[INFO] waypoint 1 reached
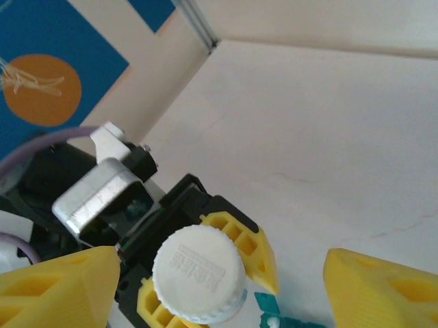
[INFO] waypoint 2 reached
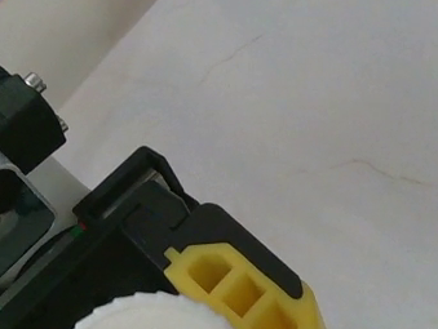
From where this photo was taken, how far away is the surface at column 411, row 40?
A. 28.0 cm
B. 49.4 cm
B. 49.4 cm
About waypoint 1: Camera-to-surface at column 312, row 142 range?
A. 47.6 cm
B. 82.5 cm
A. 47.6 cm
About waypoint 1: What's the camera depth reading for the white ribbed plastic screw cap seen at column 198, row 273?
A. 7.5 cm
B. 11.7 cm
B. 11.7 cm
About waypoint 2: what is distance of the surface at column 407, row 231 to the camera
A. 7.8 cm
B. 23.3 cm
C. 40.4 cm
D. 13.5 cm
C. 40.4 cm
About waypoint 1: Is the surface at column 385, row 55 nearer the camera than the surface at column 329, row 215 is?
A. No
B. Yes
A. No
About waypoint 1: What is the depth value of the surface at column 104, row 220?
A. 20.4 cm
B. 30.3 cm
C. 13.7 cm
C. 13.7 cm
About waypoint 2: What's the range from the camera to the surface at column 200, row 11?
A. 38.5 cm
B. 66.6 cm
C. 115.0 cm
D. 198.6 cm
B. 66.6 cm
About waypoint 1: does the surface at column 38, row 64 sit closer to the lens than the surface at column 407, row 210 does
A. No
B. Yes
A. No
